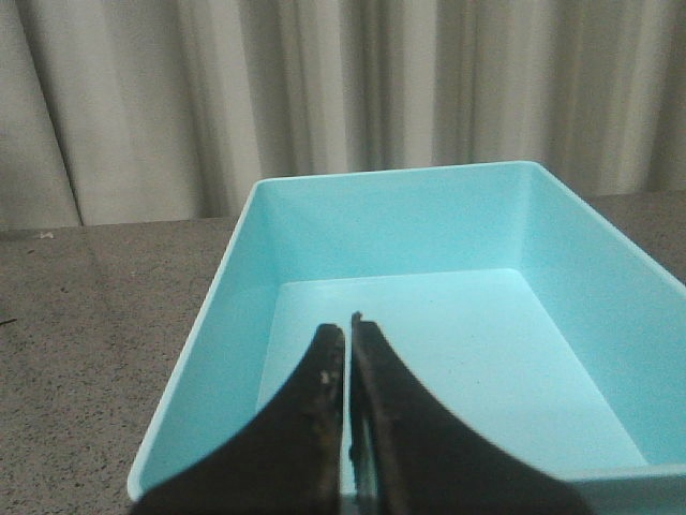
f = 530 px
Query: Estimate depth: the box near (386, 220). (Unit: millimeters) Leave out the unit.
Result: 454
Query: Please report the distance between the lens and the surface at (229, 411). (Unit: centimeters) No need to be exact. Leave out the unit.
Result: 28
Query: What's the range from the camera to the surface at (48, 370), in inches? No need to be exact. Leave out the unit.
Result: 16
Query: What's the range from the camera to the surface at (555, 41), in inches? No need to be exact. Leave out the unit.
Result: 23
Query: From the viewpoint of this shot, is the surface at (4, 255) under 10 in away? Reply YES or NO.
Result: NO
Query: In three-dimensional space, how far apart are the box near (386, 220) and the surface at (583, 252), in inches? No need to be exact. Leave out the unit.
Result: 6
